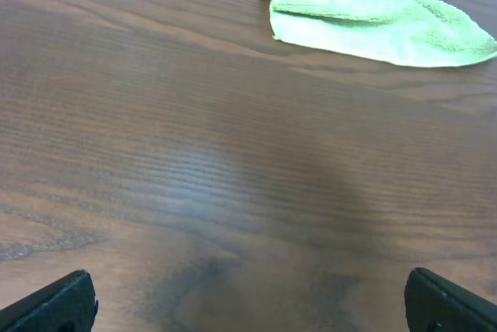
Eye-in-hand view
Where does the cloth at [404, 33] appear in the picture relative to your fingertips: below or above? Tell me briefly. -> In the picture, the cloth at [404, 33] is above the fingertips.
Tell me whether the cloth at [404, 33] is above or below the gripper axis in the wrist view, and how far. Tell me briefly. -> About 0.070 m up.
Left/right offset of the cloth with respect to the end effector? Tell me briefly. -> Around 0.170 m to the right.
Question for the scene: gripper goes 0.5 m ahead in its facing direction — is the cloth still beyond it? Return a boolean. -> False
